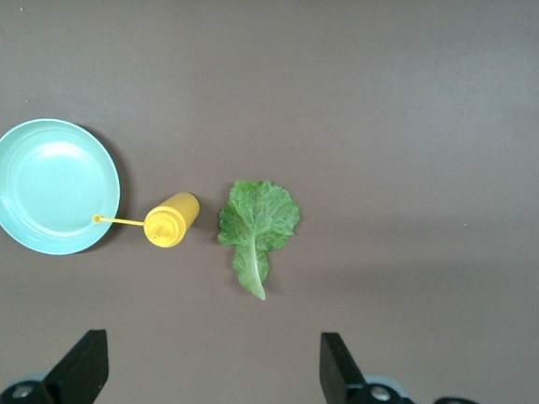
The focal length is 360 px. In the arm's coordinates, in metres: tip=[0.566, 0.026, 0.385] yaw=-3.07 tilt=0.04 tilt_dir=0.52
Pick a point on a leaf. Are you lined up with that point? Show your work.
Leaf: at (261, 216)
Where the gripper would land: (240, 216)
Gap right in the picture ≈ 0.029 m
Gap up in the picture ≈ 0.000 m
Picture right, in the arm's axes = (cos(yaw), sin(yaw)) = (cos(-3.07), sin(-3.07)) = (-0.997, -0.072)
Picture up, in the arm's axes = (-sin(yaw), cos(yaw)) = (0.072, -0.997)
Move = gap right × picture right + gap up × picture up = 0.029 × (-0.997, -0.072) + 0.000 × (0.072, -0.997) = (-0.029, -0.002) m
Target = tip + move = (0.566, 0.026) + (-0.029, -0.002) = (0.537, 0.024) m
Length of the move = √((-0.029)² + (-0.002)²) = 0.029 m
Lined up (within 0.02 m)? 0.029 ≥ 0.02, so no
